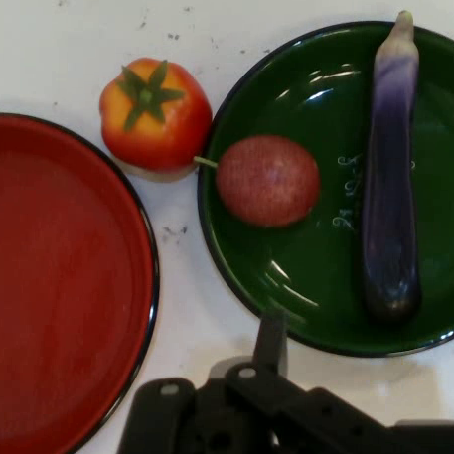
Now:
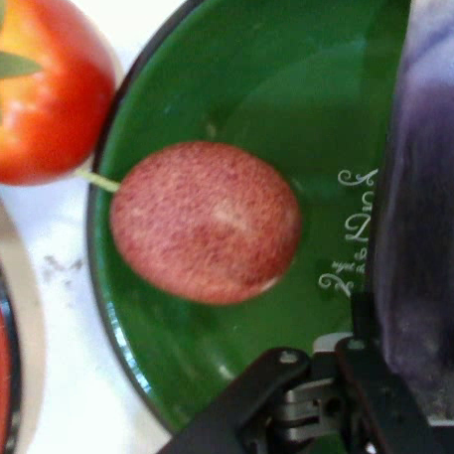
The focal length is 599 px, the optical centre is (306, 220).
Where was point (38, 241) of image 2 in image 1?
[158, 219]
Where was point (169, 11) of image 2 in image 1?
[234, 84]
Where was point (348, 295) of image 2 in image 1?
[350, 228]
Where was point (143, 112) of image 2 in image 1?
[228, 127]
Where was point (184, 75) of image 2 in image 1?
[248, 109]
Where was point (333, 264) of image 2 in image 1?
[340, 211]
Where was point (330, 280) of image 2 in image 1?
[339, 220]
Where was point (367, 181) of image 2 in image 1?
[354, 161]
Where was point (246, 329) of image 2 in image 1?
[291, 256]
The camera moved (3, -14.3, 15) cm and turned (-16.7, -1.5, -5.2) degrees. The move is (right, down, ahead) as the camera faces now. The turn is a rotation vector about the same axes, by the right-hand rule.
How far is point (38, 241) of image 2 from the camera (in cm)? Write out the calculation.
In image 1: (158, 219)
Lens distortion: small
Without the rotation = (158, 219) rotated by (16.7, 1.5, 5.2) degrees = (177, 26)
Parallax in y = 26 - 241 = -215 px
Pixels from centre = 26 - 220 = -194 px
Depth = (focal length · move down - pixels from centre · move ahead) / parallax = (599 · (-14.3) - (-194) · 15) / (-215) = (-8565.7 - (-2910)) / (-215) = -5655.7 / (-215) = 26.3 cm
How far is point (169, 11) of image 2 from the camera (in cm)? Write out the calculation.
In image 1: (234, 84)
Lens distortion: small
Without the rotation = (234, 84) rotated by (16.7, 1.5, 5.2) degrees = (265, -124)
Parallax in y = -124 - 11 = -135 px
Pixels from centre = -124 - 220 = -344 px
Depth = (focal length · move down - pixels from centre · move ahead) / parallax = (599 · (-14.3) - (-344) · 15) / (-135) = (-8565.7 - (-5160)) / (-135) = -3405.7 / (-135) = 25.2 cm
